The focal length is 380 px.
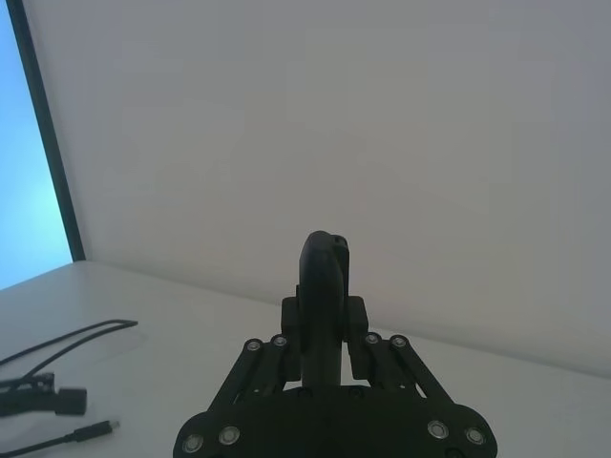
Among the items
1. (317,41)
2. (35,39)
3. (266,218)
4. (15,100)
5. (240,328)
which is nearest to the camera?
(317,41)

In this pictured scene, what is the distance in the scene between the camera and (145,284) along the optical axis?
620mm

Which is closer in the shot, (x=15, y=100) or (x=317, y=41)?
(x=317, y=41)

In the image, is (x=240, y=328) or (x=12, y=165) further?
(x=12, y=165)

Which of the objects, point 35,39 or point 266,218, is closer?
point 266,218

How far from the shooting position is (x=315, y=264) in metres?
0.15

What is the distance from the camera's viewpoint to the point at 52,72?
0.62 metres

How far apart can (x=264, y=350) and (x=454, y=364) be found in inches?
13.03

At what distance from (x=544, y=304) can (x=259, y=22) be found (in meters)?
0.46

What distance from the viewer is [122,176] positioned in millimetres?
627

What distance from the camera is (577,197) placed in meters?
0.36

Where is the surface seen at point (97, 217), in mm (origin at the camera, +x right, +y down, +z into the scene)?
(-388, -22, 691)

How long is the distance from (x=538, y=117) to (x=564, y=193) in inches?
3.09

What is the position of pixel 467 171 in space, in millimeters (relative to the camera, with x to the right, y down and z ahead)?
(170, -62, 398)

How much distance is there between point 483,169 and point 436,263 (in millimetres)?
121

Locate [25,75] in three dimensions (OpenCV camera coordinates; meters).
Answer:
(-0.480, -0.261, 0.633)

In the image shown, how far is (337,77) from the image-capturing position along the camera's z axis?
0.42 meters

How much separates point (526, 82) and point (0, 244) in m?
1.05

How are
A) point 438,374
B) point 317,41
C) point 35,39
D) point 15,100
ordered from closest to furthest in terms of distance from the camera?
point 438,374 < point 317,41 < point 35,39 < point 15,100

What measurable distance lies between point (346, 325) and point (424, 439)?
65 millimetres

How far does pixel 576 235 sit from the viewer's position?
0.37 meters

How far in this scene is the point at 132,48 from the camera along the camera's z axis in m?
0.54

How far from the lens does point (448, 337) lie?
1.528 feet
